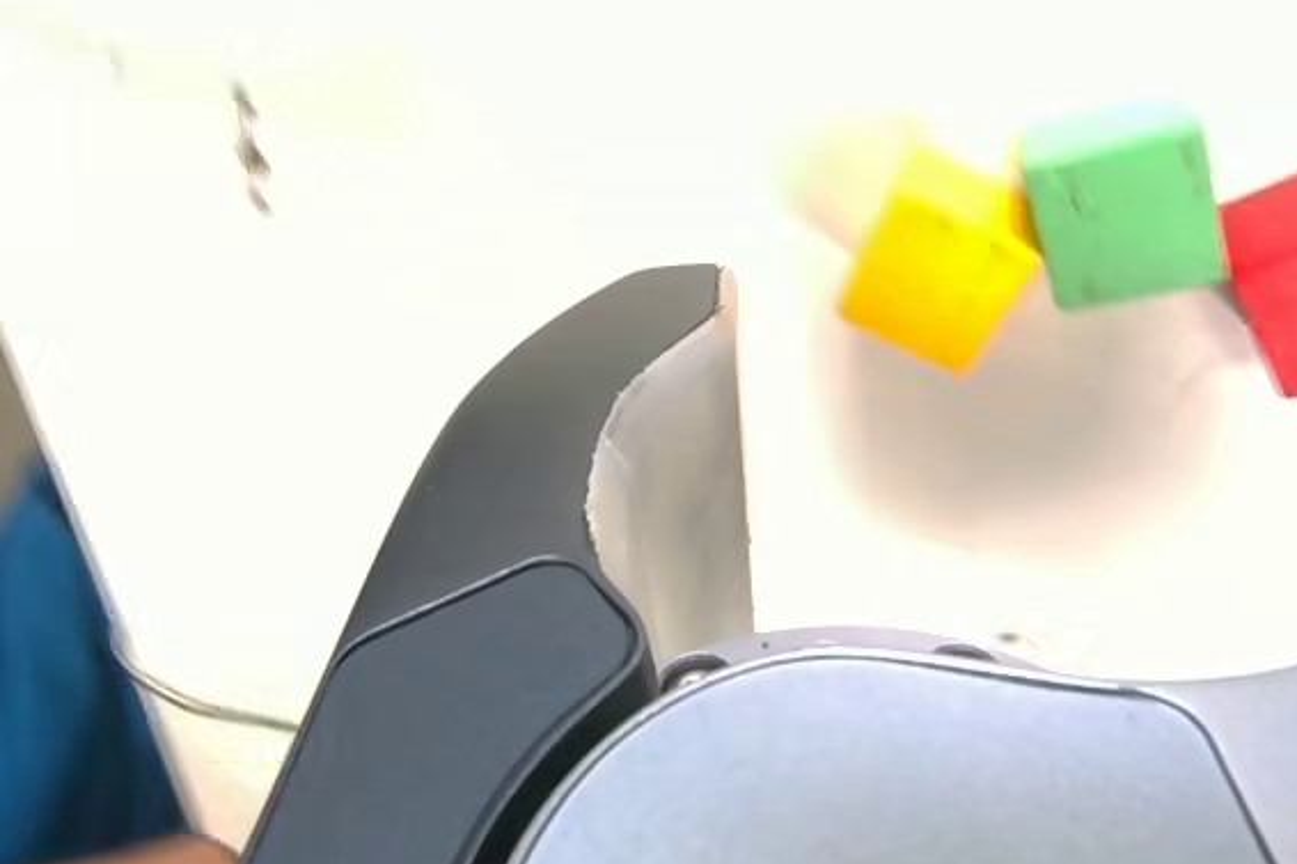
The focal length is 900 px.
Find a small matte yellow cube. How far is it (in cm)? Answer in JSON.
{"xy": [949, 255], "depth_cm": 22.9}
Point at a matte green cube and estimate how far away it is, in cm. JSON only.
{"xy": [1117, 179], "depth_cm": 21.0}
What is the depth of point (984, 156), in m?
0.254
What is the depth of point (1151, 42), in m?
0.228
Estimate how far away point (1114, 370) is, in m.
0.276
